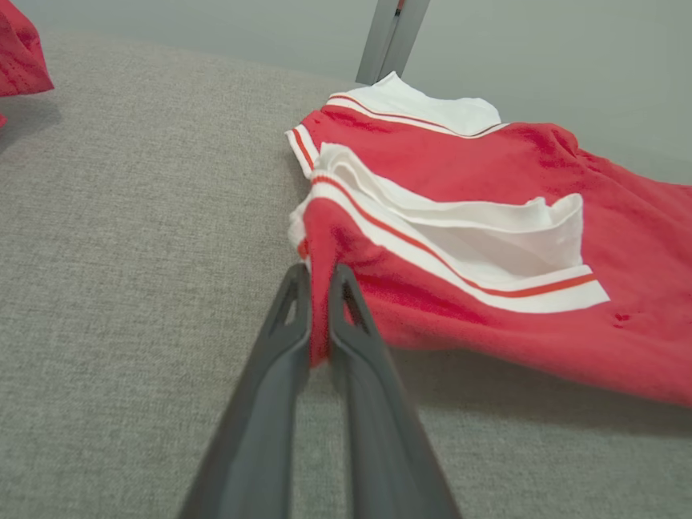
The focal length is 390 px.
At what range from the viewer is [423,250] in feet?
0.50

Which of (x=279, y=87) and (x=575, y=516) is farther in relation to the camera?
(x=279, y=87)

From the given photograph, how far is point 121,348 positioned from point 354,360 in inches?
4.05

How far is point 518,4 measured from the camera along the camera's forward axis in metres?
0.63

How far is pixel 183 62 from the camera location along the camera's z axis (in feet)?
1.02

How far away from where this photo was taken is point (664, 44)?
0.70 m

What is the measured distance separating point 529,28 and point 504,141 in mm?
485

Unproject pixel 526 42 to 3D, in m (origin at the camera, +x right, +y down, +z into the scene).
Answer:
(0.300, -0.361, 0.670)

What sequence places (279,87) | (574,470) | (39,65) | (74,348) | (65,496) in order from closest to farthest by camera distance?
1. (65,496)
2. (74,348)
3. (574,470)
4. (39,65)
5. (279,87)

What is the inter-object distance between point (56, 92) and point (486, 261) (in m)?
0.28

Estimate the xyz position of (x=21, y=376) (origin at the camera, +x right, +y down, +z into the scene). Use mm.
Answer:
(-110, 40, 119)

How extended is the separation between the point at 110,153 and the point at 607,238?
30.2cm

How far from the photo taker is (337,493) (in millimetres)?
127

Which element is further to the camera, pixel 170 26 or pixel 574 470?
pixel 170 26

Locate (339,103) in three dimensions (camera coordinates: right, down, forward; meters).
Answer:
(-0.004, -0.113, 0.283)

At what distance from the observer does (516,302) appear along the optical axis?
0.17m

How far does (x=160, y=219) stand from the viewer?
178 millimetres

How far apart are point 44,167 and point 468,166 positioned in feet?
0.81

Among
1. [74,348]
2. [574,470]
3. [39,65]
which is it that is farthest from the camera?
[39,65]

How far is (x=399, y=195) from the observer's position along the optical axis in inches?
7.34

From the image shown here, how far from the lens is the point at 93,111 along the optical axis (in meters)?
0.22

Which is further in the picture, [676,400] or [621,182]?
[621,182]

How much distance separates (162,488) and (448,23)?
0.72m
